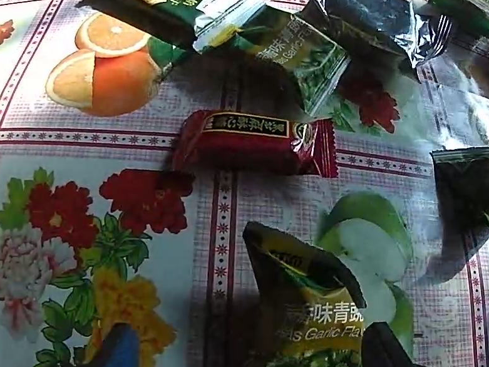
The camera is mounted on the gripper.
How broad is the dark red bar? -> roughly 2.4 centimeters
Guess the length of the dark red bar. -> roughly 7.2 centimeters
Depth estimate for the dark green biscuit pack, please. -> roughly 19.6 centimeters
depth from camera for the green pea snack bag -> roughly 11.9 centimeters
